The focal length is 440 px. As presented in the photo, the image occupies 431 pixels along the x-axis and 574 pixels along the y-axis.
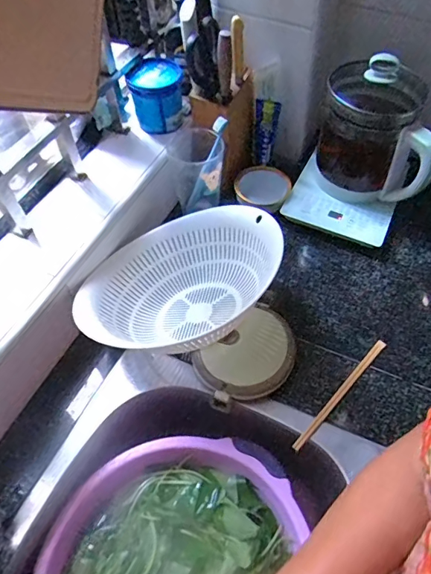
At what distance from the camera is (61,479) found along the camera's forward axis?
572 mm

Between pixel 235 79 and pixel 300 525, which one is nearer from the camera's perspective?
pixel 300 525

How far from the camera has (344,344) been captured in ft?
2.11

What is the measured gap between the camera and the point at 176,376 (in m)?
0.62

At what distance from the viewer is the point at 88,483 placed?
1.888 feet

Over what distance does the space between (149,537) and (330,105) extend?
66.8 cm

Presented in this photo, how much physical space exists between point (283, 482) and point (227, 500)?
0.274 ft

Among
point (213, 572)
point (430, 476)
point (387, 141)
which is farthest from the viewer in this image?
point (387, 141)

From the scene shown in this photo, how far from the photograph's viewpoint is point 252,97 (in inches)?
28.64

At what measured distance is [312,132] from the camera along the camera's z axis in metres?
0.76

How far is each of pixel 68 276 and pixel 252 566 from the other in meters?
0.44

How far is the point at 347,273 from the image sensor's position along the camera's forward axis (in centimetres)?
72.0

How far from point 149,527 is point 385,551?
0.34 m

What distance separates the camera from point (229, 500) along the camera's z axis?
1.959 feet

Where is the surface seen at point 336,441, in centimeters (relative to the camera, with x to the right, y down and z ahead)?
(15.7, 20.0, 56.2)

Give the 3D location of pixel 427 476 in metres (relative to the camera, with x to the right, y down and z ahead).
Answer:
(0.155, 0.139, 0.311)

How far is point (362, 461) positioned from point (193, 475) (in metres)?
0.23

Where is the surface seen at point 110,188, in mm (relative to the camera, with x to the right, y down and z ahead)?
(-154, -146, 676)

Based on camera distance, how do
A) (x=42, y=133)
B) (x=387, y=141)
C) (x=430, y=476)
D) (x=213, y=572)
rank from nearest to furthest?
(x=430, y=476), (x=213, y=572), (x=42, y=133), (x=387, y=141)

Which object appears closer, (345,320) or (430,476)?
(430,476)

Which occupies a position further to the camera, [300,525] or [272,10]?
[272,10]

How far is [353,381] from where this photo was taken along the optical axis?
61.1cm

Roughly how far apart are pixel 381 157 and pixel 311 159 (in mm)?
122
